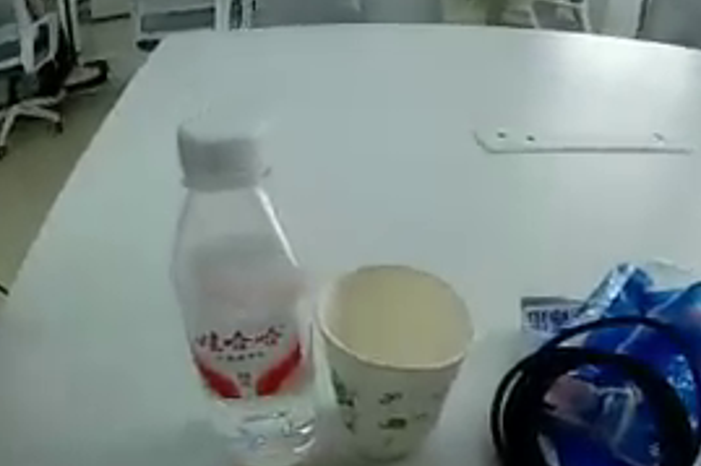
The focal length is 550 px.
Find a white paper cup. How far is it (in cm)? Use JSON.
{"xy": [394, 324], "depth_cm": 27.3}
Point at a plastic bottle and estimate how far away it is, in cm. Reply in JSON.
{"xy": [238, 282], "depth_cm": 19.0}
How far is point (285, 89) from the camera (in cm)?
70.2
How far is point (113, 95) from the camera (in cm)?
277.2
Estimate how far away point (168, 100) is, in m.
0.664
